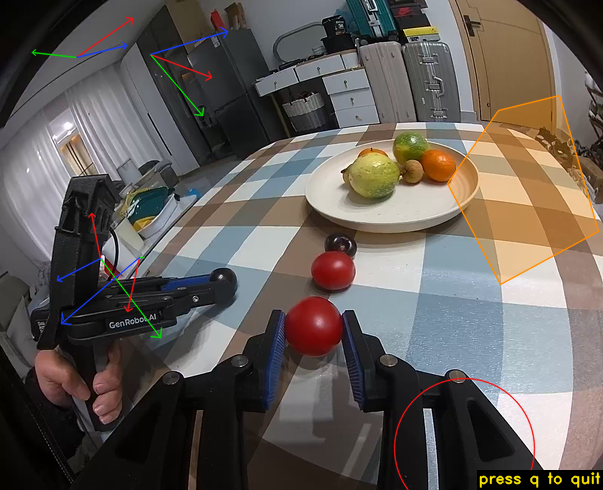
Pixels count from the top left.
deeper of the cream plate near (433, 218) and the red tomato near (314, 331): the cream plate
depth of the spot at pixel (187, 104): 2.20 m
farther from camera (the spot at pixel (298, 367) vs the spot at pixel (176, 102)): the spot at pixel (176, 102)
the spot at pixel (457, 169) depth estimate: 0.23 m
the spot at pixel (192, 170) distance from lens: 3.07 m
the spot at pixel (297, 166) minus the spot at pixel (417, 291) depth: 0.24 m
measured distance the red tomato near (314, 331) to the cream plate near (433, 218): 0.13 m
